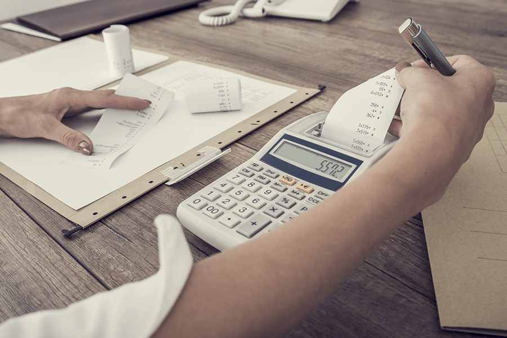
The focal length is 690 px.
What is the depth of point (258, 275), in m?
0.459
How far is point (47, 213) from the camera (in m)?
0.631
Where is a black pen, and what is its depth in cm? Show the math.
Position in the image: (425, 47)
Edges: (403, 22), (450, 75)
Apparent size = sqrt((450 - 403)**2 + (75 - 22)**2) = 71 px
Real size ~ 6.1 cm
Depth = focal length * real size / apparent size = 690 * 6.1 / 71 = 59.3 cm
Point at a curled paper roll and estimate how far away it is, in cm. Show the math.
Position in the image: (213, 95)
Edges: (185, 98), (240, 93)
Apparent size = sqrt((240 - 185)**2 + (98 - 93)**2) = 55 px
Real size ~ 6.3 cm
Depth = focal length * real size / apparent size = 690 * 6.3 / 55 = 79.0 cm
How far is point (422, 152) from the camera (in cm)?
51.1
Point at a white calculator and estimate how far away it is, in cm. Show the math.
Position in the image: (275, 184)
Edges: (187, 228), (391, 135)
Apparent size = sqrt((391 - 187)**2 + (228 - 135)**2) = 224 px
Real size ~ 19.6 cm
Depth = focal length * real size / apparent size = 690 * 19.6 / 224 = 60.4 cm
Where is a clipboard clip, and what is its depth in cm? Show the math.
Position in the image: (195, 166)
Edges: (165, 182), (230, 148)
Apparent size = sqrt((230 - 165)**2 + (182 - 148)**2) = 73 px
Real size ~ 7.1 cm
Depth = focal length * real size / apparent size = 690 * 7.1 / 73 = 67.1 cm
